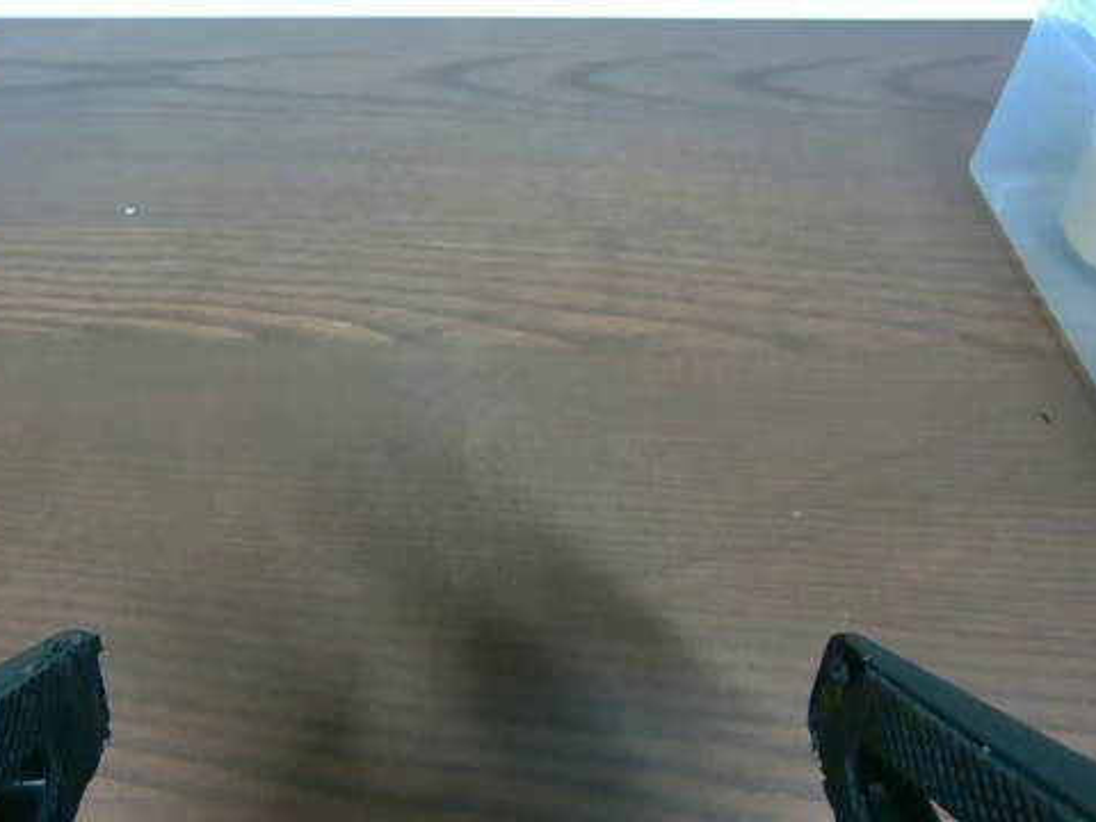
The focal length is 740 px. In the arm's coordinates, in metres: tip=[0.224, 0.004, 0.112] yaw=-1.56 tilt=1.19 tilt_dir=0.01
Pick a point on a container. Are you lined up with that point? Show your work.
Container: pixel (1074, 151)
Where the gripper would land, going straight down: below the picture
Error right in the picture ≈ 0.278 m
Error up in the picture ≈ 0.268 m
Picture right, in the arm's axes = (cos(yaw), sin(yaw)) = (cos(-1.56), sin(-1.56)) = (0.011, -1.000)
Picture up, in the arm's axes = (-sin(yaw), cos(yaw)) = (1.000, 0.011)
Move = error right × picture right + error up × picture up = 0.278 × (0.011, -1.000) + 0.268 × (1.000, 0.011) = (0.271, -0.275) m
Target = tip + move = (0.224, 0.004) + (0.271, -0.275) = (0.495, -0.271) m
Length of the move = √(0.271² + (-0.275)²) = 0.386 m
Lined up (within 0.02 m)? 0.386 ≥ 0.02, so no
